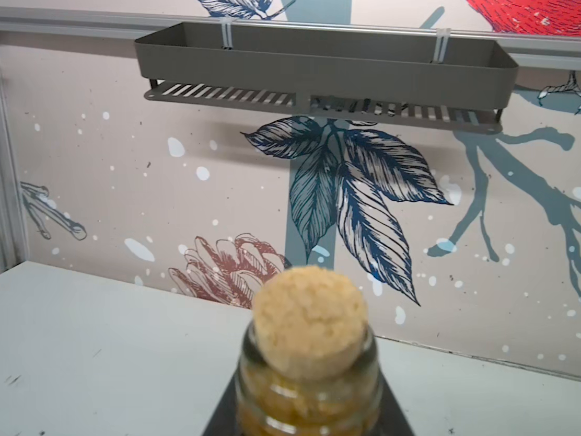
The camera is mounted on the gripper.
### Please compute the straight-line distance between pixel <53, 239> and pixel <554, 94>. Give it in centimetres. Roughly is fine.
Just about 88 centimetres.

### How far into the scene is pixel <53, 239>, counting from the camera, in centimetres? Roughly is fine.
Roughly 72 centimetres from the viewpoint.

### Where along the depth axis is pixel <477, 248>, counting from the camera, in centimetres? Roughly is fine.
Close to 52 centimetres.

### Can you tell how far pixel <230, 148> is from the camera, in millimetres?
That's 575 millimetres.

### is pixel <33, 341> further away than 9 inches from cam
yes

